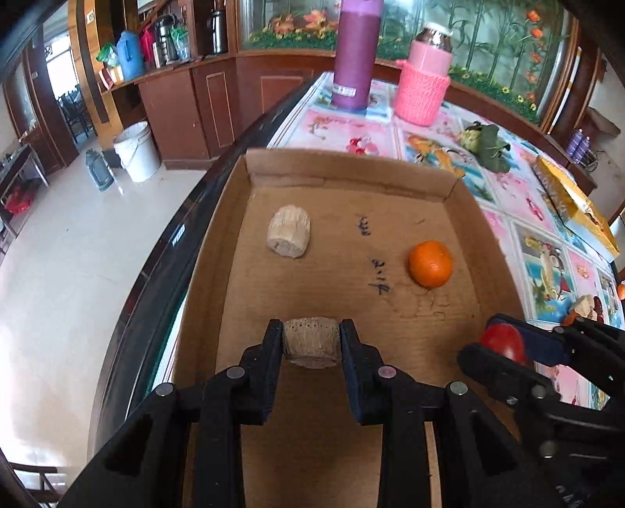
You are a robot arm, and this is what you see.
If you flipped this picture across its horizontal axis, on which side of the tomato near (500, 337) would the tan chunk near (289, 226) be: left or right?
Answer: Left
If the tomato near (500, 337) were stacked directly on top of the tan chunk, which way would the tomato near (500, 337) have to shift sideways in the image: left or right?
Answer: Left
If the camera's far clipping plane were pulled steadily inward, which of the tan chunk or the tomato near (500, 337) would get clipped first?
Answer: The tan chunk
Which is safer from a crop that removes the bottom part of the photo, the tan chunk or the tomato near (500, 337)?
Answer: The tan chunk
